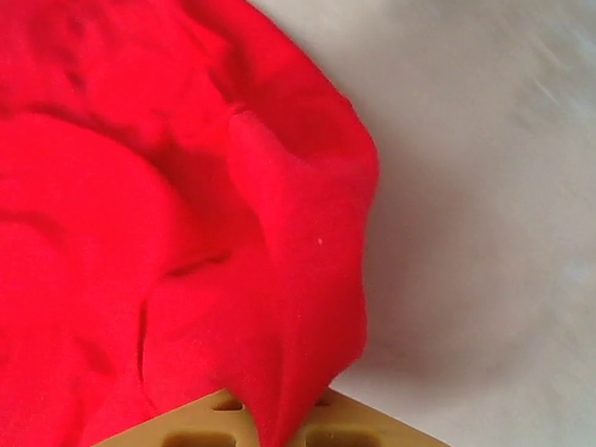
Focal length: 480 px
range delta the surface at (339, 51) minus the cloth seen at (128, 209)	-78 millimetres.
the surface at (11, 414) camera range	359 millimetres.
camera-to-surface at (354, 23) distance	246 millimetres.
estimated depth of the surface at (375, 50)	239 millimetres.
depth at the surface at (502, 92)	207 millimetres.
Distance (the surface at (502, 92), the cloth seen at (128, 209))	243 millimetres.
